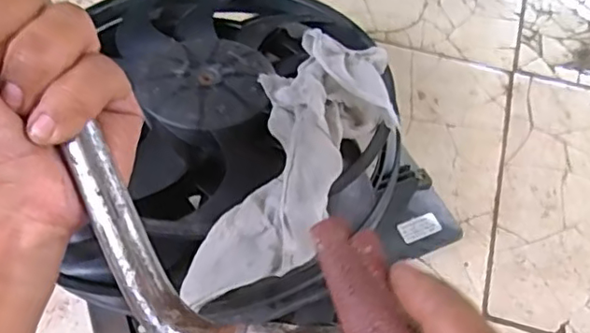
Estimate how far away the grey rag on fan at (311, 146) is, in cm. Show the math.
Edges: (311, 28), (211, 300)
True size ≈ 26.7 cm
Apparent size = √((311 - 211)² + (300 - 28)²) = 290 px
Focal length ≈ 600 px
Distance from the camera = focal length · true size / apparent size = 600 · 26.7 / 290 = 55.2 cm
